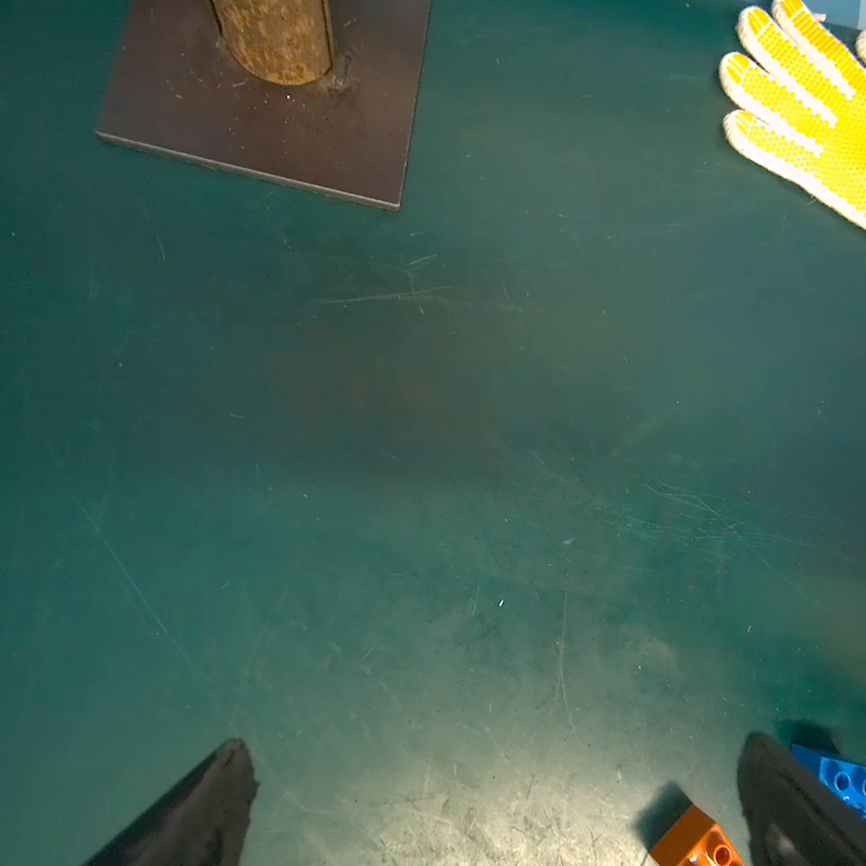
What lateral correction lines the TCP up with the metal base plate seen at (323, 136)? Roughly 9.1 centimeters to the left for the metal base plate seen at (323, 136).
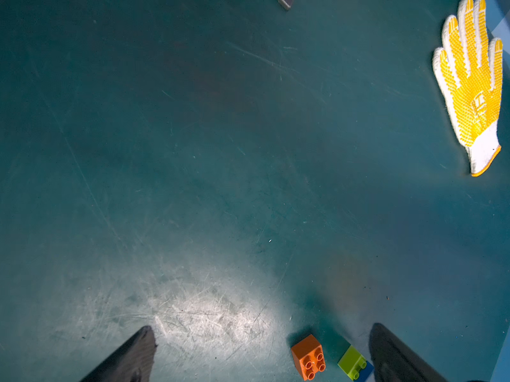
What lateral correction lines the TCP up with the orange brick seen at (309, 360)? Roughly 5.3 centimeters to the right for the orange brick seen at (309, 360).
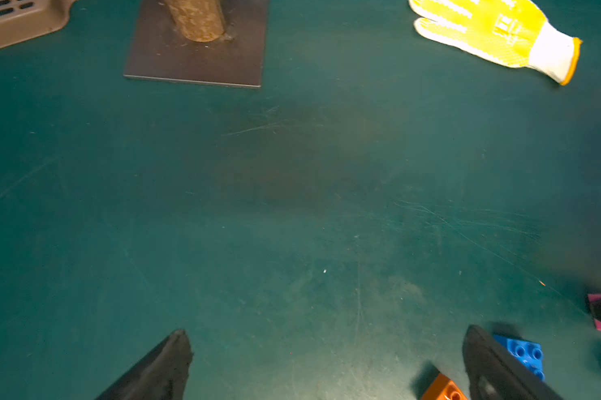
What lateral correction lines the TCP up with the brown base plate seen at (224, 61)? Roughly 11.7 centimeters to the left for the brown base plate seen at (224, 61).
